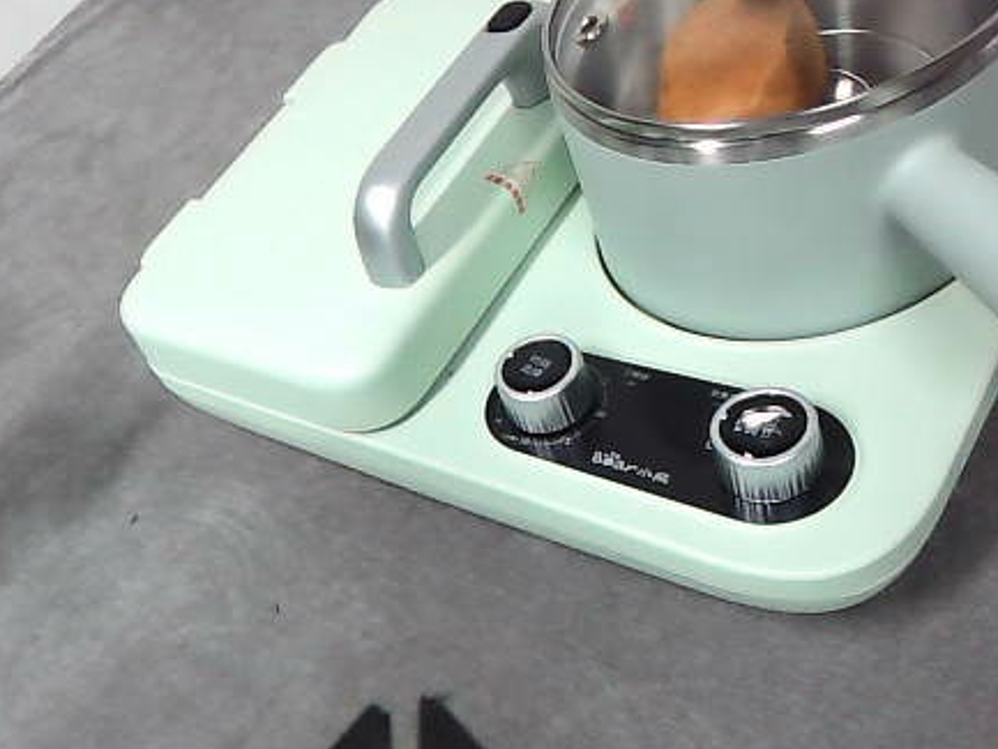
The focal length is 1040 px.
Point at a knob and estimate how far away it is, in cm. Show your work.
Position in the image: (766, 441)
Edges: (766, 390), (766, 503)
Size in the image = 503 − 390 = 113 px
Physical size ≈ 3.7 cm
Distance = focal length × physical size ÷ size in the image = 1040 × 3.7 ÷ 113 = 34.1 cm
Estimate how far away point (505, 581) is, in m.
0.42
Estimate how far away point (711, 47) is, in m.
0.34
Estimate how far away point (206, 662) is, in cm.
45.1
